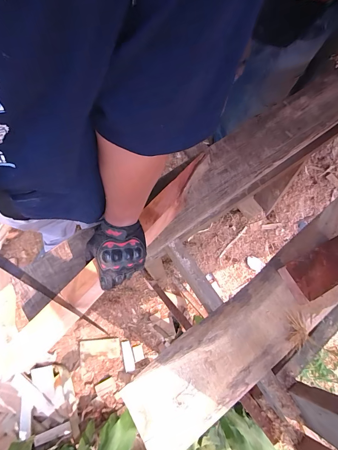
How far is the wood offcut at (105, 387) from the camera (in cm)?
115.9
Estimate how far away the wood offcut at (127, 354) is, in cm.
117.4
